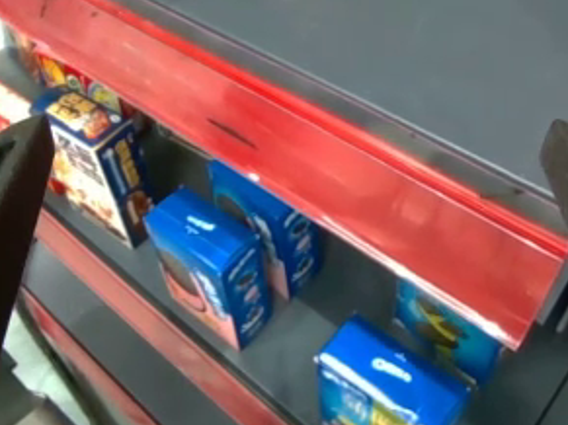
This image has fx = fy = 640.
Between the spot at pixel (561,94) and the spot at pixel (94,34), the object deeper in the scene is the spot at pixel (94,34).
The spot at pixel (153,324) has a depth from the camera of sixty-five centimetres.
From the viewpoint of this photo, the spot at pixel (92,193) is sixty-five centimetres away.
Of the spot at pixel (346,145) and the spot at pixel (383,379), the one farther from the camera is the spot at pixel (383,379).
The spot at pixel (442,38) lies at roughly twenty-four centimetres from the camera.
